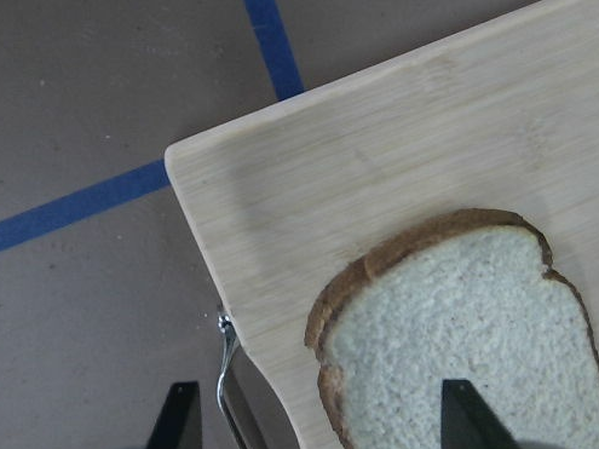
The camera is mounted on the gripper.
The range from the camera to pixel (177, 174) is 182 mm.
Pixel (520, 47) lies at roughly 190 mm from the camera.
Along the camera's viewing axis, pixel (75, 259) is 198 mm out.
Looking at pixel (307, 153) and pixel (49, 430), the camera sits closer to pixel (307, 153).
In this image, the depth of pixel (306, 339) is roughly 207 mm.
